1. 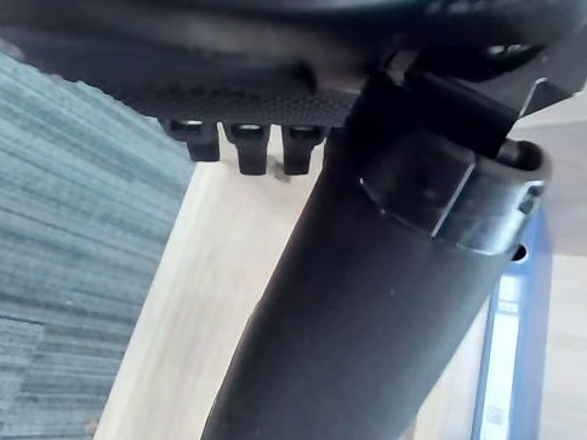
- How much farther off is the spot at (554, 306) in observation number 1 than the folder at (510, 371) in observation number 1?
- 17.7 cm
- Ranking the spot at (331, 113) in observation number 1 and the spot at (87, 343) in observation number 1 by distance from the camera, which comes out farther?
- the spot at (87, 343) in observation number 1
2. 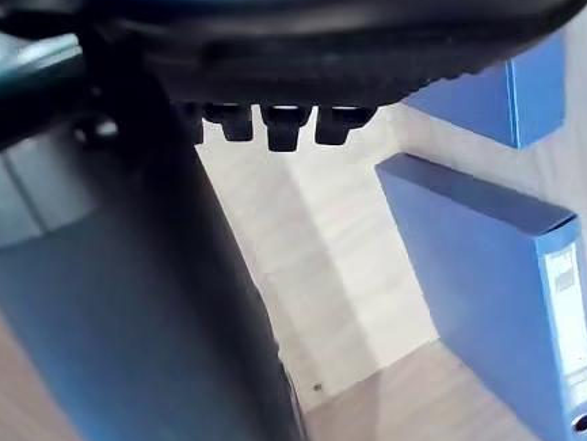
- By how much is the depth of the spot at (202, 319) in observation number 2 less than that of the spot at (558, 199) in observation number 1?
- 36.0 cm
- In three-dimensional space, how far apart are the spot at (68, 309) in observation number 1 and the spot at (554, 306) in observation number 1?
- 70.5 cm
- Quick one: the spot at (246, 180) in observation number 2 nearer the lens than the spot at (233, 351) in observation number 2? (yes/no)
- no
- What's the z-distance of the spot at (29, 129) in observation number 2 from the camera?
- 4.5 cm
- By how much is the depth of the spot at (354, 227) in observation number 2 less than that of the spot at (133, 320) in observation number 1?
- 9.9 cm
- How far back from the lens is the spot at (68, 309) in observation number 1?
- 49.9 cm
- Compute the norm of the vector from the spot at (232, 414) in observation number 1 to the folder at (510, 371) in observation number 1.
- 39.9 cm
